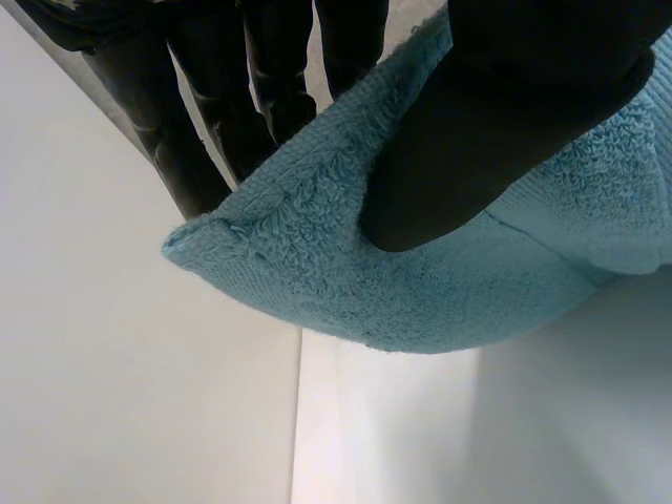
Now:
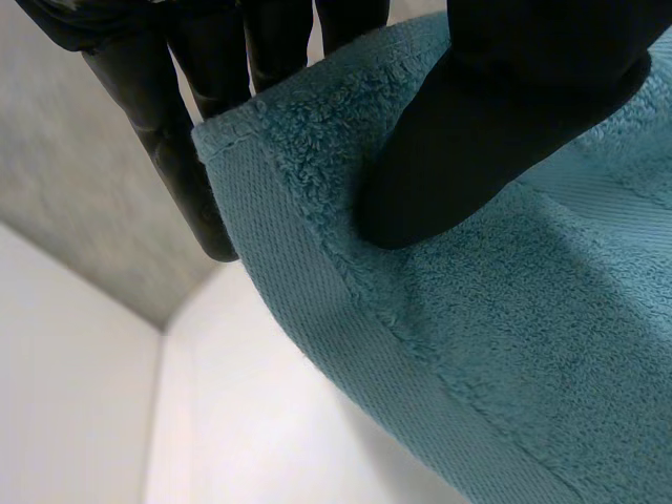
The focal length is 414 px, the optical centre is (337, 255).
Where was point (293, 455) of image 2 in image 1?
[455, 434]
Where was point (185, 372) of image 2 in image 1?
[328, 355]
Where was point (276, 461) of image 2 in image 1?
[436, 437]
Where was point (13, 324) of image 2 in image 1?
[202, 289]
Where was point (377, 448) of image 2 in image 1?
[554, 436]
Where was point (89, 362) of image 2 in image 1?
[251, 332]
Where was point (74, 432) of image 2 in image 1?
[243, 385]
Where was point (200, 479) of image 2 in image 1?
[352, 445]
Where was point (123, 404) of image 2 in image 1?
[275, 373]
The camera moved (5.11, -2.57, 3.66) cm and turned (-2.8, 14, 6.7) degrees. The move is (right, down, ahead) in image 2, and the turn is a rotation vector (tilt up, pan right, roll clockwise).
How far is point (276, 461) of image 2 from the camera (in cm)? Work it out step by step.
In image 1: (436, 437)
Lens distortion: small
Corrected for the turn = (436, 437) rotated by (2.8, -14, -6.7) degrees = (351, 402)
Shift in x = 351 - 276 = 75 px
Pixels from centre = 351 - 337 = 14 px
Depth = (focal length * move right - pixels from centre * move ahead) / shift = (414 * 5.11 - 14 * 3.66) / 75 = (2115.54 - 51.24) / 75 = 2064.3 / 75 = 27.5 cm
